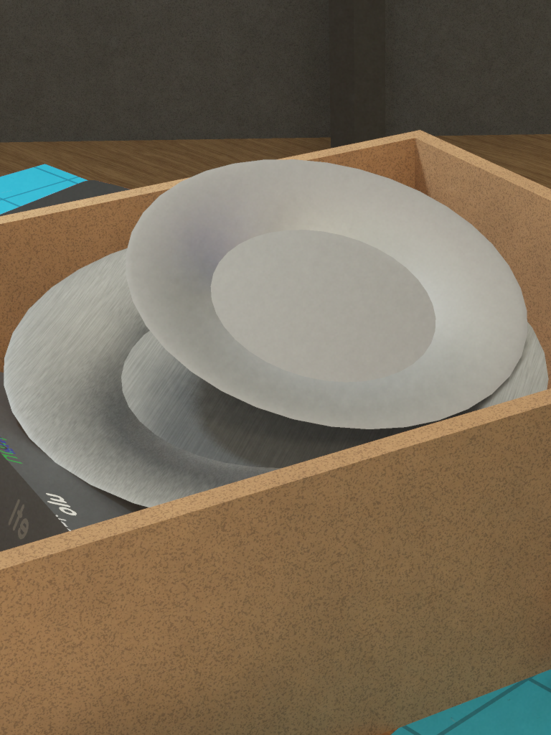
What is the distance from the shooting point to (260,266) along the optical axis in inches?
29.83

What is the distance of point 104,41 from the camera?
10.854ft

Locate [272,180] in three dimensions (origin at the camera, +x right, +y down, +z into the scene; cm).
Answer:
(-0.1, -8.9, 79.2)

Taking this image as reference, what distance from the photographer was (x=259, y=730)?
0.599m

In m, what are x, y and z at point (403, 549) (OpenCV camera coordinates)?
(0.046, 0.065, 0.601)

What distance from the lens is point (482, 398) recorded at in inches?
27.59

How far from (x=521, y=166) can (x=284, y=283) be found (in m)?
2.493

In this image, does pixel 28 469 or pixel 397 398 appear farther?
pixel 397 398

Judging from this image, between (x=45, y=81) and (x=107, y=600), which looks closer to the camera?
(x=107, y=600)

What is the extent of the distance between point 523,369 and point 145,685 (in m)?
0.240

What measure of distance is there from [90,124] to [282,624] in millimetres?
2883

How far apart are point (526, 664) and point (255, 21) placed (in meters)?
2.743

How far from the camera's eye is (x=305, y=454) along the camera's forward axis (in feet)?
2.235

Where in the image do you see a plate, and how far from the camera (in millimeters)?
(326, 293), 752 millimeters

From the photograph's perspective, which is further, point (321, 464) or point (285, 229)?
point (285, 229)

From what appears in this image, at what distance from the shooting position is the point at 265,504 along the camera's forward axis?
56.2cm

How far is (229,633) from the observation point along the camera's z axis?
0.575 metres

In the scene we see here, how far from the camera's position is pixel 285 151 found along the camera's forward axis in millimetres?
3304
